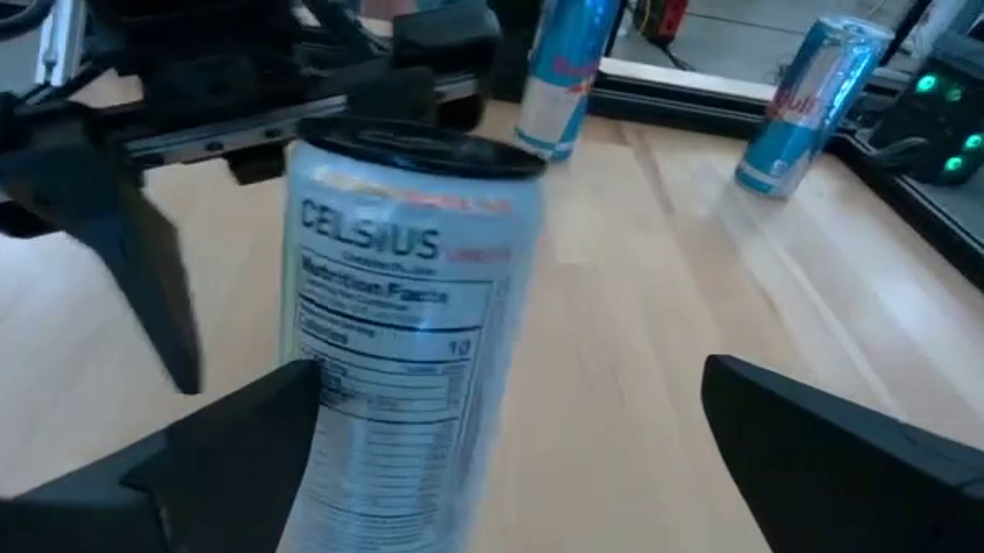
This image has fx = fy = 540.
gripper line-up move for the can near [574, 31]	right 72 mm; up 97 mm
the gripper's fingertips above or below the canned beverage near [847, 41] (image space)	below
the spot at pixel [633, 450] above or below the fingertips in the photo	below
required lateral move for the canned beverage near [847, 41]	right
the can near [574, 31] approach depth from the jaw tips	320 mm
